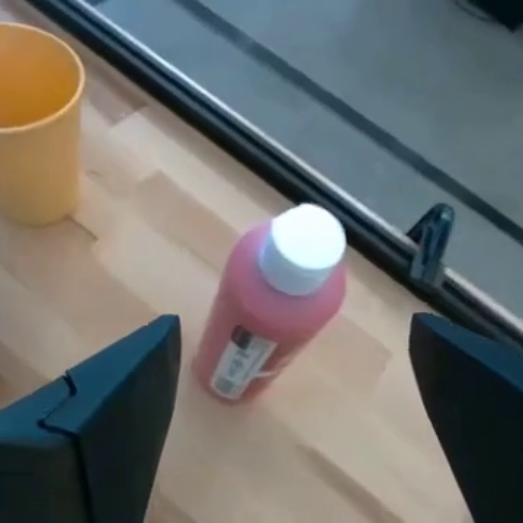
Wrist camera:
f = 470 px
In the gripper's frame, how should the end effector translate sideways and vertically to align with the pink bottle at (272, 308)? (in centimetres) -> To line the gripper up with the pink bottle at (272, 308) in its own frame, it should move 0.7 centimetres left and 2.5 centimetres down.
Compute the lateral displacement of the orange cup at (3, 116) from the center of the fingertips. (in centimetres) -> The left-right offset of the orange cup at (3, 116) with respect to the end effector is 17.3 centimetres left.
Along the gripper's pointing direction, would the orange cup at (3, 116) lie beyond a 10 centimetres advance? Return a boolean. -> true
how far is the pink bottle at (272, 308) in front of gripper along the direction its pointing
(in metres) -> The fingertips would come level with the pink bottle at (272, 308) after a forward move of 0.063 metres.
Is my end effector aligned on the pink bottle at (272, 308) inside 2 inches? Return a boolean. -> true
